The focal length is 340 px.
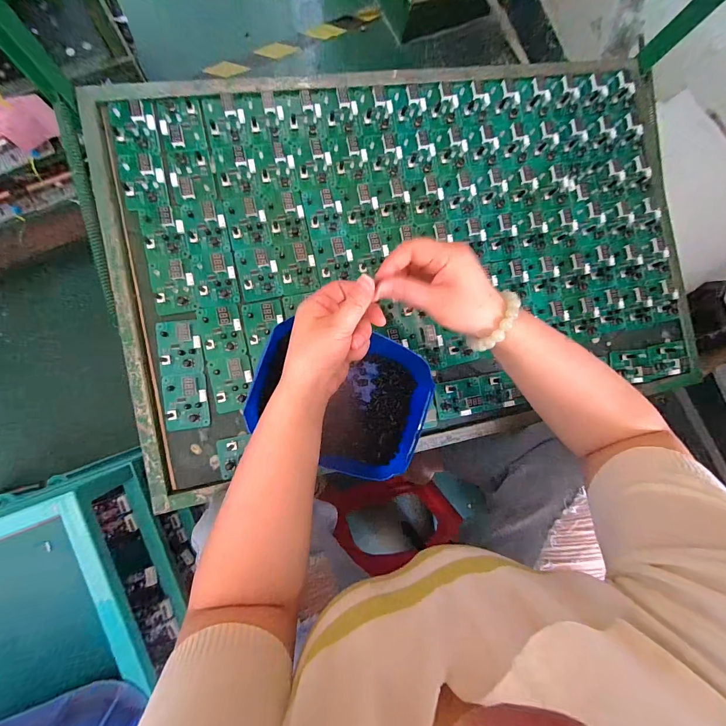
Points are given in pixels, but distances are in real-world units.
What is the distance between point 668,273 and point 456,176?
38.2 cm

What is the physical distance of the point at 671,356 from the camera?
1.816 ft

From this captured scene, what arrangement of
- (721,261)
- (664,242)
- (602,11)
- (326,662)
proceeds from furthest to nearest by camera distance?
(602,11)
(721,261)
(664,242)
(326,662)

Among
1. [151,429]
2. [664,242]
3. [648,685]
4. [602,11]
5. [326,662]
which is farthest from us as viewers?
[602,11]

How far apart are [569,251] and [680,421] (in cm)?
90.2

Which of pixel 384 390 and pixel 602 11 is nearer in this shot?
pixel 384 390

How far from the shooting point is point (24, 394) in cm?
98.2

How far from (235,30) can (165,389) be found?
1.092 m

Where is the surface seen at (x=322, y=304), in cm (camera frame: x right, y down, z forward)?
(-3.8, -5.5, 32.3)

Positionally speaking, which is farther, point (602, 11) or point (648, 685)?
point (602, 11)

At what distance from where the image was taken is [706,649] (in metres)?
0.162

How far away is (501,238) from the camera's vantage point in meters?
0.521

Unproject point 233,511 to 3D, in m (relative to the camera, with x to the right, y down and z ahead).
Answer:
(-0.109, 0.125, 0.289)

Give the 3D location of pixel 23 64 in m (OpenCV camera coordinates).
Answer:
(-0.379, -0.332, 0.382)

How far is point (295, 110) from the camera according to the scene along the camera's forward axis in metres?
0.479

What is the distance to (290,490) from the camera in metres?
0.299

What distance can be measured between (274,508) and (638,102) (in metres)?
0.816

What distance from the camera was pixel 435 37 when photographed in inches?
42.53

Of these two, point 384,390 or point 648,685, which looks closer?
point 648,685

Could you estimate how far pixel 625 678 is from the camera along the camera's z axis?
0.507 feet

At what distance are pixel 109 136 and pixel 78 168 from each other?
0.189 ft

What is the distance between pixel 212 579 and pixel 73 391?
1114 millimetres

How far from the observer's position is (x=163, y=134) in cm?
44.9
